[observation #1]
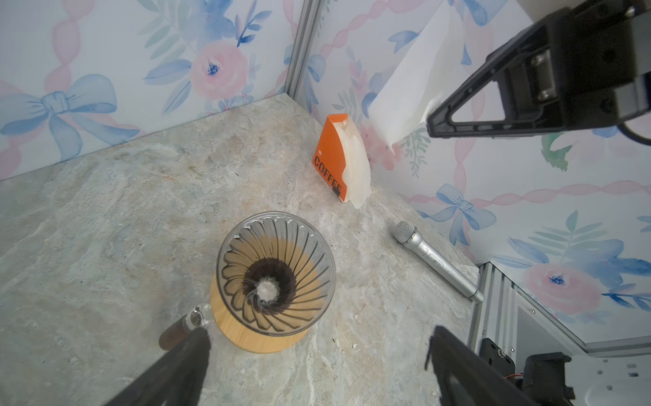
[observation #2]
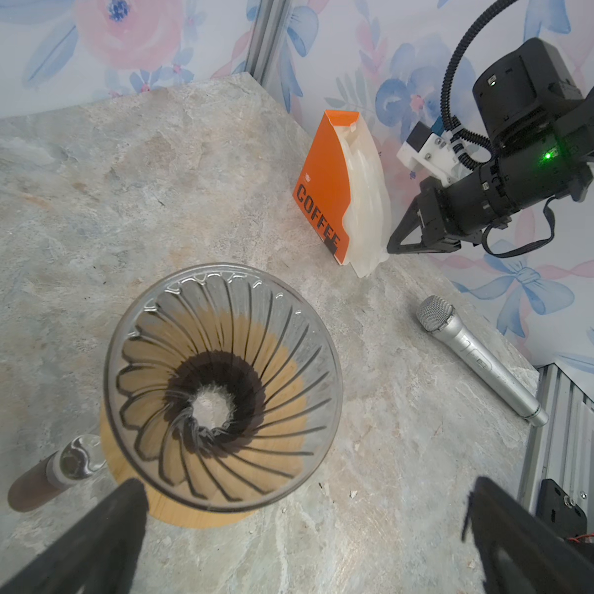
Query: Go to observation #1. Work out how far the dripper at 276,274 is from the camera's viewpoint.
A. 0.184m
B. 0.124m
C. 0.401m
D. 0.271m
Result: D
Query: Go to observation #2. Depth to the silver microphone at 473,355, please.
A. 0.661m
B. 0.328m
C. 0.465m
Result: C
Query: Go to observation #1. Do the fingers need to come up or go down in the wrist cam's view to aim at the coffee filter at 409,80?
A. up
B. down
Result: A
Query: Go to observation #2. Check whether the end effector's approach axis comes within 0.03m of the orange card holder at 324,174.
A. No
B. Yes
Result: A
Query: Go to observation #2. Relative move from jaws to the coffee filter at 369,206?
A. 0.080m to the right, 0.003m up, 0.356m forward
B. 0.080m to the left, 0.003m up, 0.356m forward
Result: A
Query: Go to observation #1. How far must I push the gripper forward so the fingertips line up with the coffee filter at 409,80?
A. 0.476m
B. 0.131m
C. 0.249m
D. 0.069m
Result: B
